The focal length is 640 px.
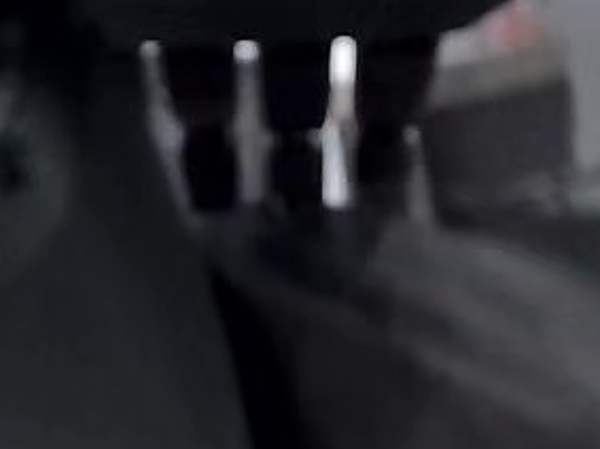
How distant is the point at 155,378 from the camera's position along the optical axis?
7.1 centimetres

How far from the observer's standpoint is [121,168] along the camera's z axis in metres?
0.07

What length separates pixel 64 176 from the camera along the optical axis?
0.06 m

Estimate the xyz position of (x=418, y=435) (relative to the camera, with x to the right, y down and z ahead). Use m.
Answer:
(0.016, 0.028, 0.090)

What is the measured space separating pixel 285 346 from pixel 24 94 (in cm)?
5.2

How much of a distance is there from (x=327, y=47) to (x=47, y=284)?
0.05m

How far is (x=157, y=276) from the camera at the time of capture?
71 millimetres

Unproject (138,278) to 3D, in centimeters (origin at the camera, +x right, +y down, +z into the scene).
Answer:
(-1.7, 0.6, 6.9)

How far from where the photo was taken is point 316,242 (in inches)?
4.07

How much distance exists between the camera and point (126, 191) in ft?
0.22

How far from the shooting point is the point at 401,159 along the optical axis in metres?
0.12

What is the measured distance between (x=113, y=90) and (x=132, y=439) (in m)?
0.04

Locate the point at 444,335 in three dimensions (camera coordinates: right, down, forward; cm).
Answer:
(2.0, 1.5, 9.1)

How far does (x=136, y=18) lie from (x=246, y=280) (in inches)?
1.80

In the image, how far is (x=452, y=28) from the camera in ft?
0.25

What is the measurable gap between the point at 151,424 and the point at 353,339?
0.03 meters

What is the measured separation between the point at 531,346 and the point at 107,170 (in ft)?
0.20

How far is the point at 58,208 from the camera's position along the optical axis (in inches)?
2.42
